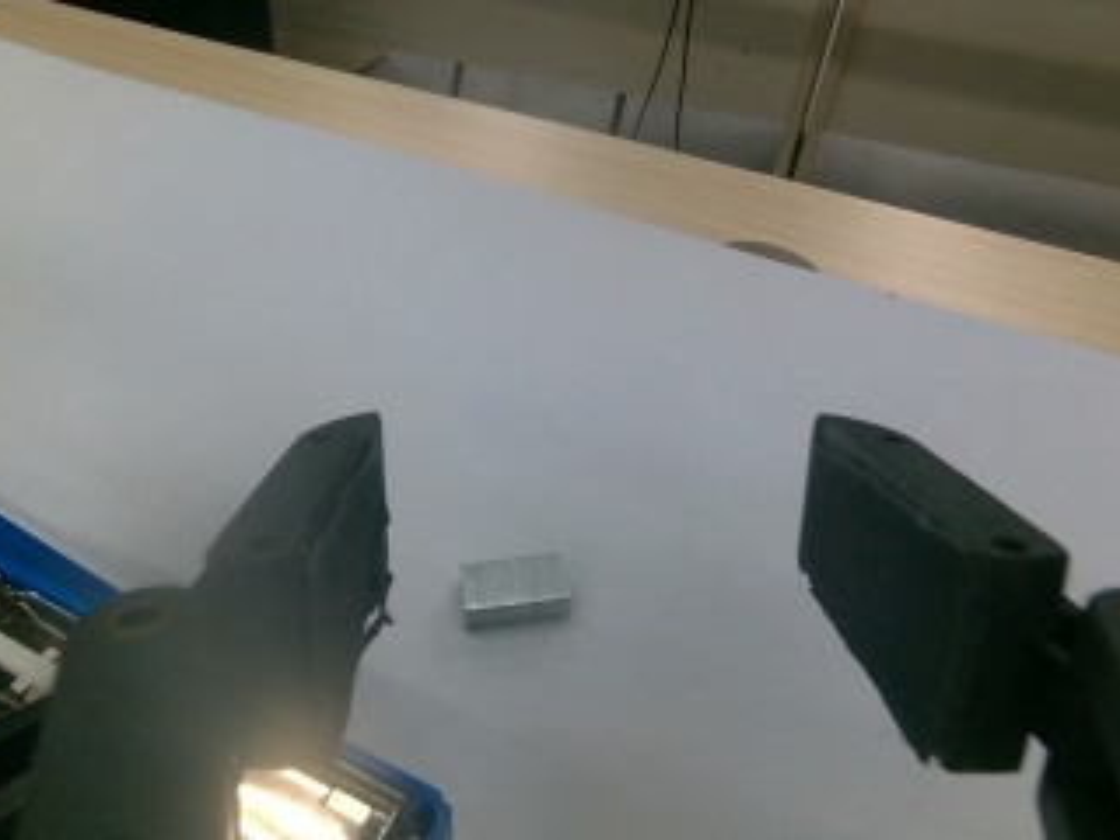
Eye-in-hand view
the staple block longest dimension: 2.4 centimetres
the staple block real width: 1.5 centimetres
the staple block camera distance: 17.1 centimetres
